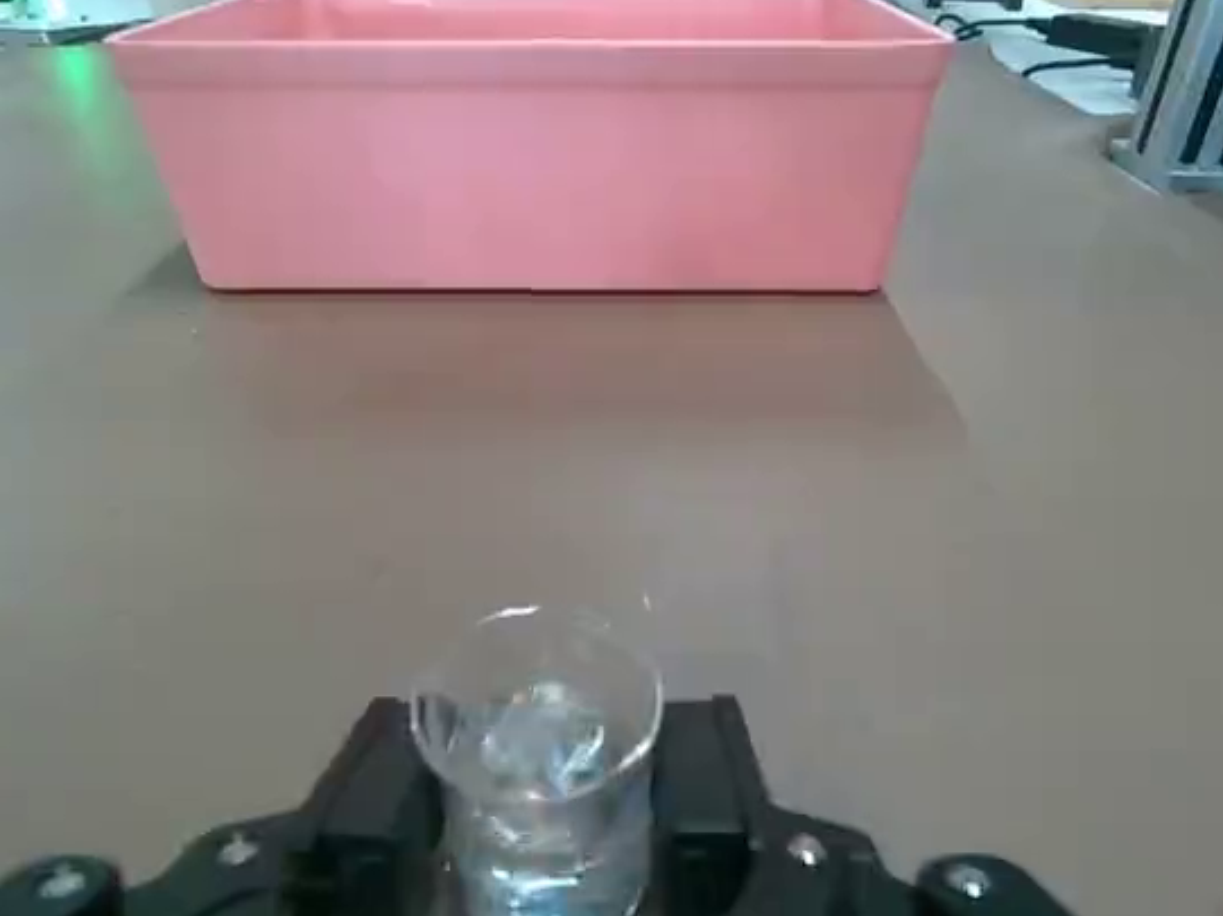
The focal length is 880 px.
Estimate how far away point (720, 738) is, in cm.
13.3
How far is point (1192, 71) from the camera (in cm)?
49.9
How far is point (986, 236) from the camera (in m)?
0.449
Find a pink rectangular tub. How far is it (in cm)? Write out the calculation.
Position in the image: (536, 161)
Edge pixels: (145, 131), (923, 134)
Apparent size = sqrt((923 - 145)**2 + (134 - 131)**2) = 778 px
Actual size ~ 30.1 cm
Distance = focal length * actual size / apparent size = 880 * 30.1 / 778 = 34.0 cm
